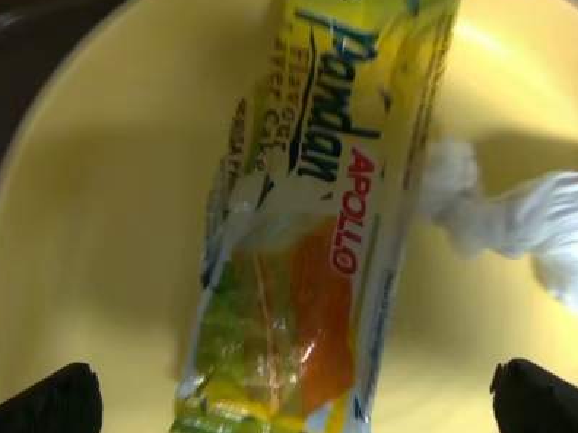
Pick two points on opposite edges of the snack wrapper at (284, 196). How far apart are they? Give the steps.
Real size ≈ 5.4 cm
Endpoints: (215, 183), (410, 220)
Size in the image = √((410 - 215)² + (220 - 183)²) = 198 px
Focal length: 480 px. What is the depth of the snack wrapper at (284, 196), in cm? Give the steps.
Depth = focal length × real size / size in the image = 480 × 5.4 / 198 = 13.1 cm
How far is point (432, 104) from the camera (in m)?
0.125
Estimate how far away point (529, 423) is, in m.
0.079
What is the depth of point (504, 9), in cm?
12.6
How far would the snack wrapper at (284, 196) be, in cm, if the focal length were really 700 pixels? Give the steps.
Depth = focal length × real size / size in the image = 700 × 5.4 / 198 = 19.1 cm
